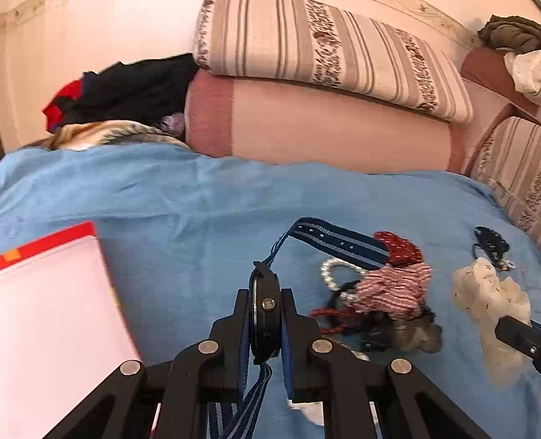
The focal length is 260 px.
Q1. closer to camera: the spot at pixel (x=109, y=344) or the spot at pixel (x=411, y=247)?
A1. The spot at pixel (x=109, y=344)

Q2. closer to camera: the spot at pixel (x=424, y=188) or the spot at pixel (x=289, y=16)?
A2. The spot at pixel (x=289, y=16)

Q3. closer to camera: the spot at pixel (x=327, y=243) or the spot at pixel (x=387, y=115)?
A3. The spot at pixel (x=327, y=243)

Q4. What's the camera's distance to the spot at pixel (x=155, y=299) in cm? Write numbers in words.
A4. Twenty-four centimetres

